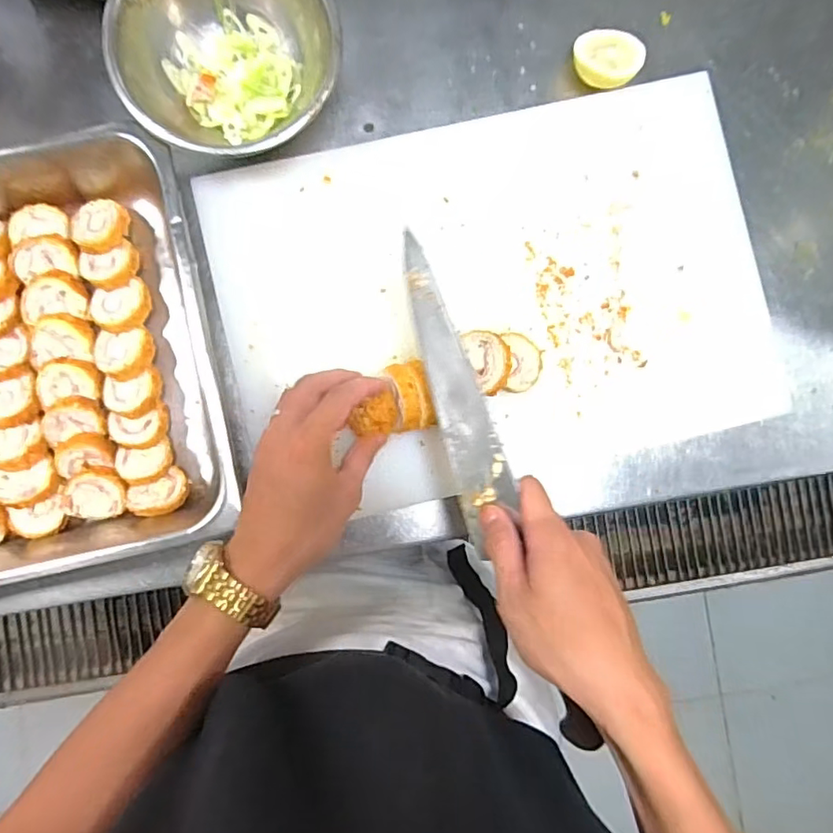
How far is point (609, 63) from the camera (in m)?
0.47
